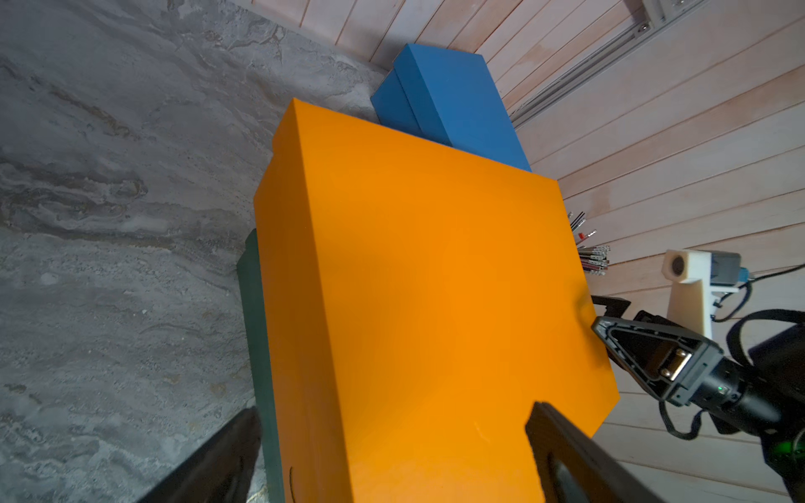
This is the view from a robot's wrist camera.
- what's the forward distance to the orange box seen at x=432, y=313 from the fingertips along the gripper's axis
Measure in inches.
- About 4 in
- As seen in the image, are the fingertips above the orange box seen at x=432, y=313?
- No
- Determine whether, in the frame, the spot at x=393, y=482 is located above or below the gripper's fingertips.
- Below
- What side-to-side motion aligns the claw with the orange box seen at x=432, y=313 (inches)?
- 1 in to the right
